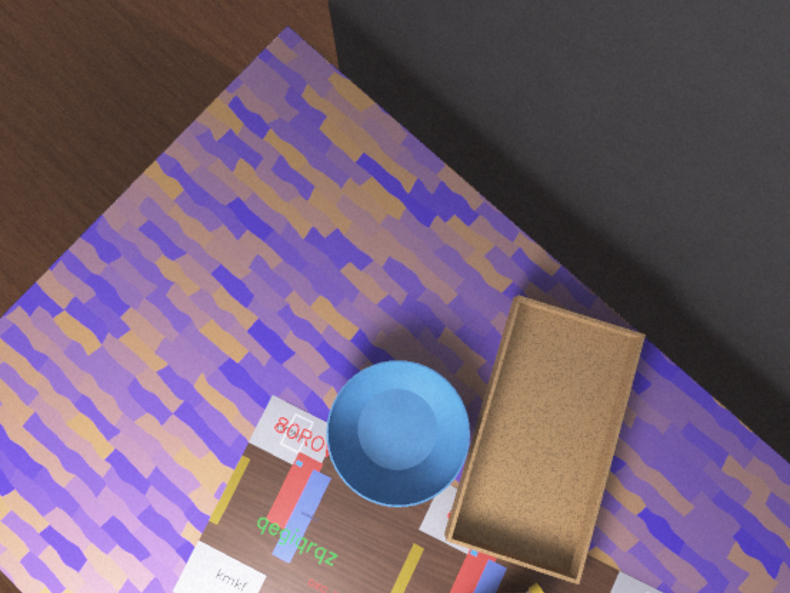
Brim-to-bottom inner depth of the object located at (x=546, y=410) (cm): 3
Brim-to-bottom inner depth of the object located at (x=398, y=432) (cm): 4
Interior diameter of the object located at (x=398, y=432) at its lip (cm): 17
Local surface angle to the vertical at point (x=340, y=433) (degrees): 41
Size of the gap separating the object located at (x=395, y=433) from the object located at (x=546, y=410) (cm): 1
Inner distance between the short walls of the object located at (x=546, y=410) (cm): 31
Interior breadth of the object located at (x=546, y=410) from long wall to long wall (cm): 16
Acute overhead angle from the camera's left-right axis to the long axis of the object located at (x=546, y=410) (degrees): 73
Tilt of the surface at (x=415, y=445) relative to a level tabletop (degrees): 0
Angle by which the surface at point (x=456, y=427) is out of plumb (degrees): 39
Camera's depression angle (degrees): 84
